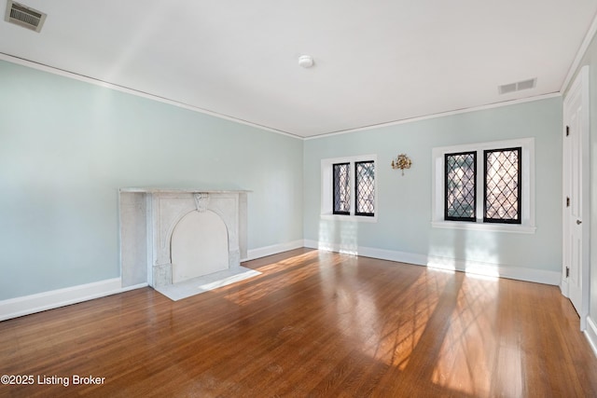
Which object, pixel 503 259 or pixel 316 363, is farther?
pixel 503 259

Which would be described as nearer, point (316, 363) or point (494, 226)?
point (316, 363)

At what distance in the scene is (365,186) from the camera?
19.1ft

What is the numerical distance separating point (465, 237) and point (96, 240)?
5382mm

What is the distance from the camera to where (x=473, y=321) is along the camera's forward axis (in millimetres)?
2762

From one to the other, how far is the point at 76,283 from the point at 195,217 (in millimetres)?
1596

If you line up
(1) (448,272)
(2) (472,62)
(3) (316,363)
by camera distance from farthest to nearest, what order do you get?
(1) (448,272) > (2) (472,62) > (3) (316,363)

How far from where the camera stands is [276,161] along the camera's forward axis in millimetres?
5941

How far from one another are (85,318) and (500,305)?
4.60m

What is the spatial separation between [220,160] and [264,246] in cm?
198

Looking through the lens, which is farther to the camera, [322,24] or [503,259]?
[503,259]

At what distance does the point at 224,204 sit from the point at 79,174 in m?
1.96

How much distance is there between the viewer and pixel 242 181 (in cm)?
524

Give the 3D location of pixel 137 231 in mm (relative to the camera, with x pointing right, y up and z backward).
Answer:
(-2213, -449, -3736)

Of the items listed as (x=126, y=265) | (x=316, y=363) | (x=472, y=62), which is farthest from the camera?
(x=126, y=265)

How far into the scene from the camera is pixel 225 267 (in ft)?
15.1

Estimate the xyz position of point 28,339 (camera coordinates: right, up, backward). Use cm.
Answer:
(-243, -127, -245)

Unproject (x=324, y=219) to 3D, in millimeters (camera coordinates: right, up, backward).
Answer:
(591, -473, -6262)

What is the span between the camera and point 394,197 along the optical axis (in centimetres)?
522

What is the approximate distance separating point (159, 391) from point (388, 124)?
515 cm

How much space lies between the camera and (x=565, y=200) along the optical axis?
351 cm

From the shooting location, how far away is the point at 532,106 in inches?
154

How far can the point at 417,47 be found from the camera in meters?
2.61
